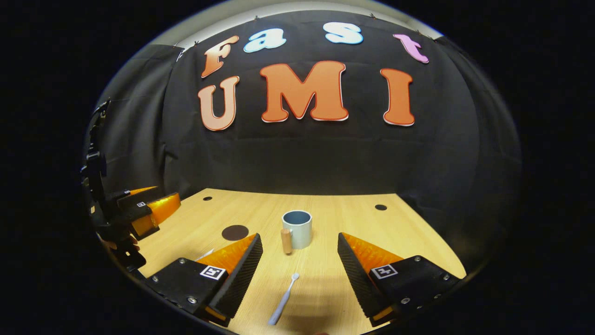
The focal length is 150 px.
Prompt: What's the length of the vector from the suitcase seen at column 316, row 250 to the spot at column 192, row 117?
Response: not in the image

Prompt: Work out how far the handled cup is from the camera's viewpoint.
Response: around 34.9 cm

